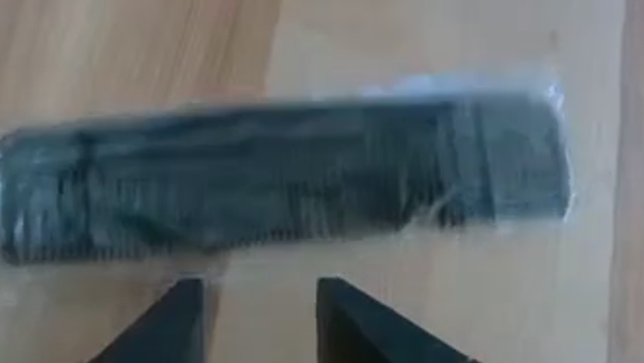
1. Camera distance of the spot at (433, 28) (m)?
About 0.156 metres.
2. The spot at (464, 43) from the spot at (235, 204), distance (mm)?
Looks like 69 millimetres.
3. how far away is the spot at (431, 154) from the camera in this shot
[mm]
Close to 147 millimetres.
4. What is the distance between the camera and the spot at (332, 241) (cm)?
About 13.6 centimetres from the camera.
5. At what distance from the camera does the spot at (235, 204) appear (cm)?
The spot at (235, 204) sits about 13.0 centimetres away.
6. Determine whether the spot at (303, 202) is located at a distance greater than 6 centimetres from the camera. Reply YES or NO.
YES
